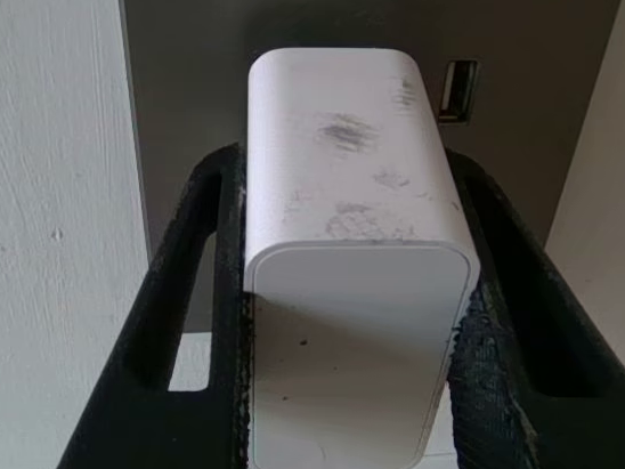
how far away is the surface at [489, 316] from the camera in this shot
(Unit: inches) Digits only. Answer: 3.6
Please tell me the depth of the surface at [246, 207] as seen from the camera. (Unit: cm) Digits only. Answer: 10.9
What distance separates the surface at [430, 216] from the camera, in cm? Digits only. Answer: 9.6
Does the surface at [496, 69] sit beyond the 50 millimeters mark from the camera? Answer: yes
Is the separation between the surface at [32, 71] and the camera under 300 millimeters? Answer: yes
